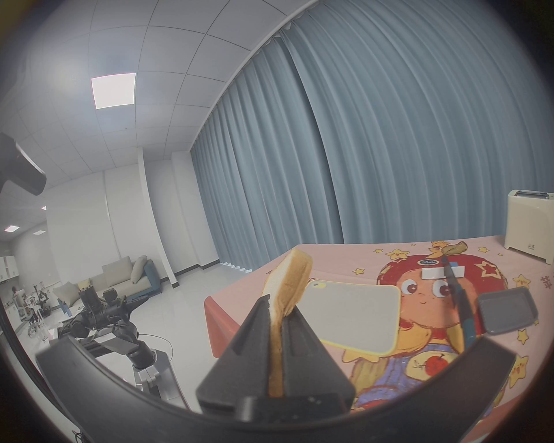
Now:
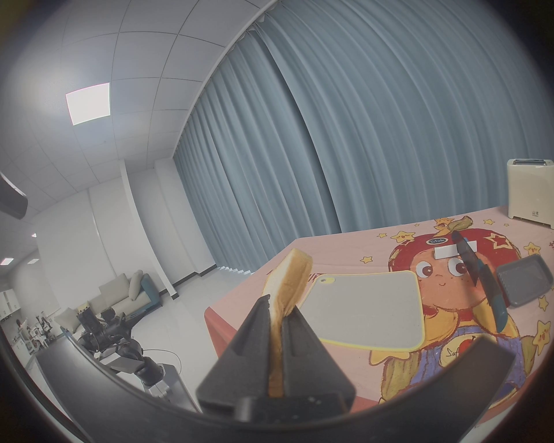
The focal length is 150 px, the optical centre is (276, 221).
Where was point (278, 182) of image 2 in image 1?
[289, 188]
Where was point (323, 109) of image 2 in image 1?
[338, 122]
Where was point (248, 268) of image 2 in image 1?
[250, 267]
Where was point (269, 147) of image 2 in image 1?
[283, 153]
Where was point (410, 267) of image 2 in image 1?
[396, 283]
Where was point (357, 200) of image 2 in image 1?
[362, 214]
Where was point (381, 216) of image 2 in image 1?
[384, 232]
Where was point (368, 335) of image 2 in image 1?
[345, 336]
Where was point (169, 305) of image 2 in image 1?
[168, 293]
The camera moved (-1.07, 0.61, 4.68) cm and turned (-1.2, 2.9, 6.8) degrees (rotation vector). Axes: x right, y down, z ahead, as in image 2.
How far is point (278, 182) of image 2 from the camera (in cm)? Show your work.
Match in image 1: (289, 188)
Lens distortion: small
With the camera's turn undone = (289, 188) rotated by (1.2, -2.9, -6.8) degrees = (277, 184)
Parallax in y = 184 − 182 = 2 px, too small to triangulate
Depth by eye ≈ 135.8 cm
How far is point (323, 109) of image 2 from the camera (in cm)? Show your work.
Match in image 1: (338, 122)
Lens distortion: too large to triangulate
Depth by eye ≈ 89.7 cm
